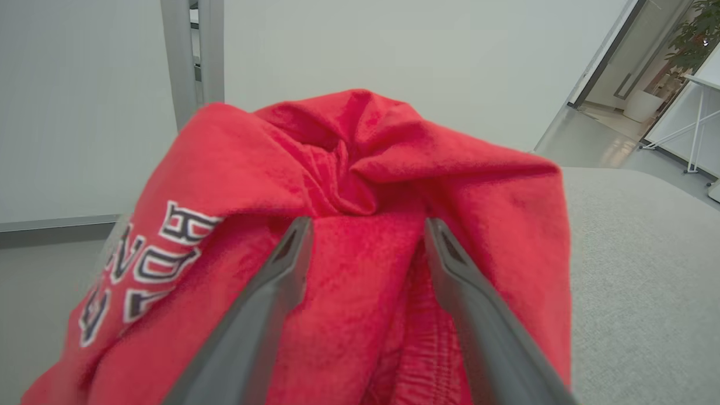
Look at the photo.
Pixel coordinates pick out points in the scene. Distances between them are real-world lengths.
Any idea how far pixel (617, 198) is from pixel (573, 150)?
Answer:
219.6 cm
Next, the distance between pixel (439, 58) and pixel (348, 114).
Answer:
56.3 cm
So how far away from us is pixel (439, 58) in this picture?
Answer:
60.2 cm
Check whether pixel (573, 150) lies at a greater depth than pixel (39, 112). Return a boolean.
Answer:
true
